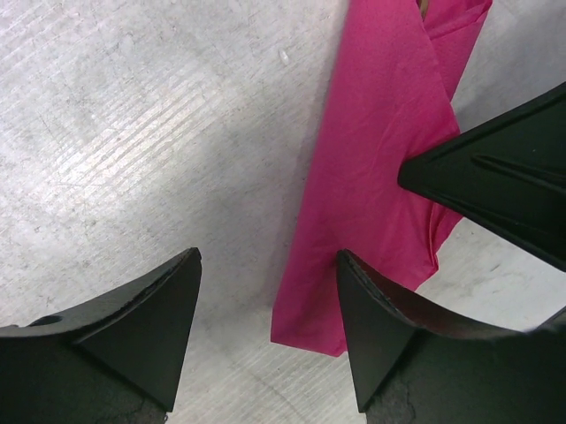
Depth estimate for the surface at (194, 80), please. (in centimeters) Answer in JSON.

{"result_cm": 14.9}

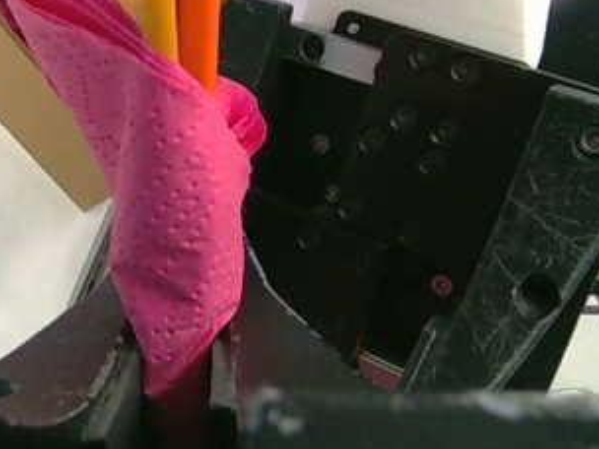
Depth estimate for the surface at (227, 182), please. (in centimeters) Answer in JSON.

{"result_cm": 9.4}

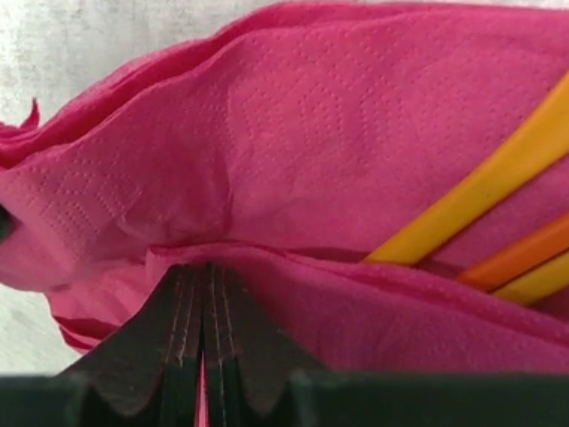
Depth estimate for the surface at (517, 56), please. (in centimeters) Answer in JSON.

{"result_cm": 10.2}

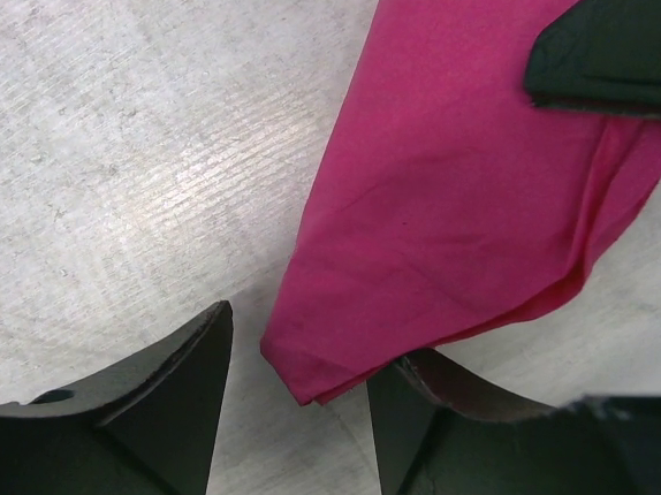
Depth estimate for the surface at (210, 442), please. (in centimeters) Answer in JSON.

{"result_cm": 11.5}

